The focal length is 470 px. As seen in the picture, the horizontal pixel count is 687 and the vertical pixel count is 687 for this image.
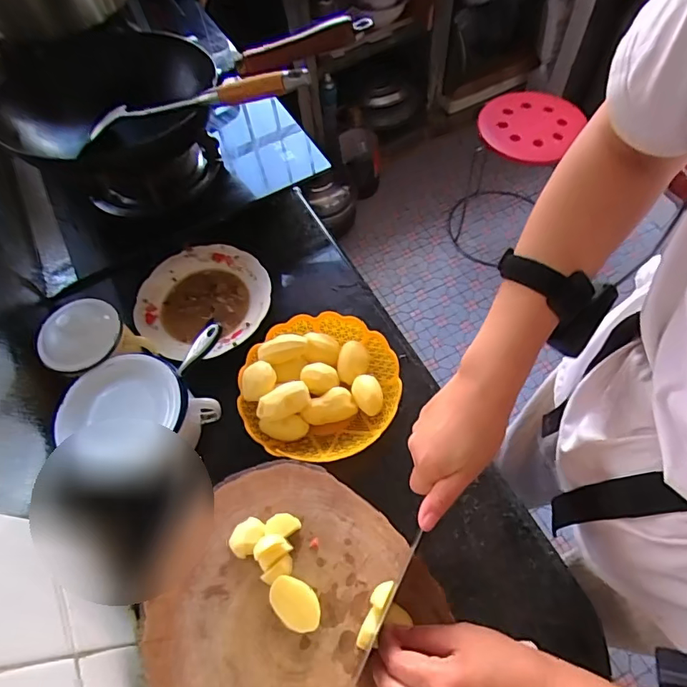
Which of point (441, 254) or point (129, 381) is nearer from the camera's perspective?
point (129, 381)

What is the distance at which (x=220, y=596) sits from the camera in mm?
483

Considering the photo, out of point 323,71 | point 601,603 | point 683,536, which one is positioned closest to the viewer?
point 683,536

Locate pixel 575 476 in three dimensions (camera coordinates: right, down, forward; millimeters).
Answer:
(225, 129, 459)

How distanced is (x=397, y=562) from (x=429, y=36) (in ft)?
5.492

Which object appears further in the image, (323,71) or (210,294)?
(323,71)

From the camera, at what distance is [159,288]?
71.7 cm

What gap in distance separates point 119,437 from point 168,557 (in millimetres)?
156

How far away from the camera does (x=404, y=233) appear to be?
1.728 m

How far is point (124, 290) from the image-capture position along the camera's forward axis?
2.602 ft

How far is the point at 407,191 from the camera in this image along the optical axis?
1783mm

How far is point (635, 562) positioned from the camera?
424mm

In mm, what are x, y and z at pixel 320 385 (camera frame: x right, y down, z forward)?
(-29, 54, 608)

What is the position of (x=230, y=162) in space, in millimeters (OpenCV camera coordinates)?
(-448, -714, 1867)

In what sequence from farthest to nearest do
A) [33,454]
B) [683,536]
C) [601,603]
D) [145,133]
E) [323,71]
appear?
[323,71] > [145,133] > [601,603] > [33,454] > [683,536]

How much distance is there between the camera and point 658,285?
338mm

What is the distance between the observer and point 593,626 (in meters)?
0.504

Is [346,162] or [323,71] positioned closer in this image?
[323,71]

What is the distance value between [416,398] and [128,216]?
1.627ft

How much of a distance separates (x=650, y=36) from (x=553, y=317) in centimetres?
19.6

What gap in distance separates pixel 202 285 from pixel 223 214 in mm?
113

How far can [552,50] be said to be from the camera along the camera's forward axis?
1680mm

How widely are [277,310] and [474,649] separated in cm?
47.5
